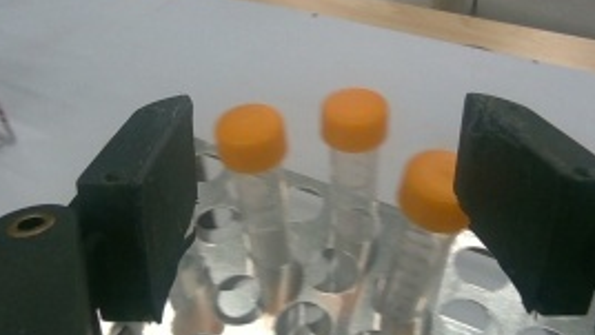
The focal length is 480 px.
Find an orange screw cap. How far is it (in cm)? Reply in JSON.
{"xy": [429, 202], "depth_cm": 11.9}
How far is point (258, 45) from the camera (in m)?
0.430
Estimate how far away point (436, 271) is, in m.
0.140
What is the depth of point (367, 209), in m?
0.170
